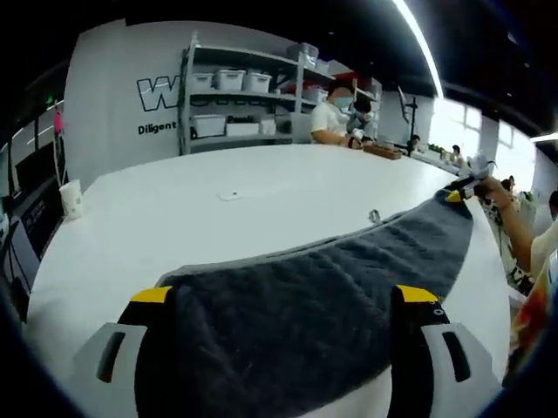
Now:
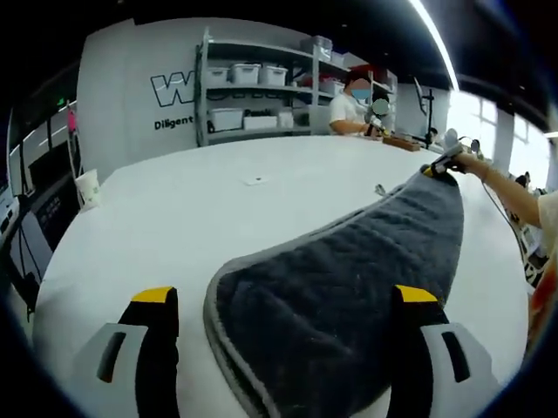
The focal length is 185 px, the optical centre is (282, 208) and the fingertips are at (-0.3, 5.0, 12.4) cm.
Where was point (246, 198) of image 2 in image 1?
[223, 213]
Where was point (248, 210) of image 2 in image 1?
[224, 226]
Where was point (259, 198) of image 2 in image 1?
[238, 213]
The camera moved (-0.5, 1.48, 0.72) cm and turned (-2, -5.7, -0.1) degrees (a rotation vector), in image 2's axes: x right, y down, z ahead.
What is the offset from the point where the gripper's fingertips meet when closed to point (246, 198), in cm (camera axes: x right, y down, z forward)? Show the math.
Same point in image 1: (223, 213)
Lens distortion: small
Corrected for the turn = (223, 213) rotated by (2, 5.7, 0.1) degrees = (243, 206)
Parallax in y = 206 - 198 = 8 px, too small to triangulate
Depth ≈ 31.4 cm
Right of the camera = (x - centre x) · depth / focal length = (246 - 282) · 31.4 / 185 = -6.1 cm
Down from the camera = (y - centre y) · depth / focal length = (198 - 208) · 31.4 / 185 = -1.7 cm
Offset = (right, down, depth) - fingertips = (-6.1, -1.7, 31.4) - (-0.3, 5.0, 12.4) = (-5.8, -6.7, 19.0) cm
Would closing now pinch that exact spot? no
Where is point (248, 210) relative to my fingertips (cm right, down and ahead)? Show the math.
Same point in image 1: (224, 226)
Lens distortion: small
Corrected for the turn = (224, 226) rotated by (2, 5.7, 0.1) degrees = (244, 219)
Parallax in y = 219 - 210 = 9 px, too small to triangulate
Depth ≈ 27.9 cm
Right of the camera = (x - centre x) · depth / focal length = (248 - 282) · 27.9 / 185 = -5.1 cm
Down from the camera = (y - centre y) · depth / focal length = (210 - 208) · 27.9 / 185 = 0.3 cm
Offset = (right, down, depth) - fingertips = (-5.1, 0.3, 27.9) - (-0.3, 5.0, 12.4) = (-4.8, -4.7, 15.5) cm
Would closing now pinch that exact spot? no
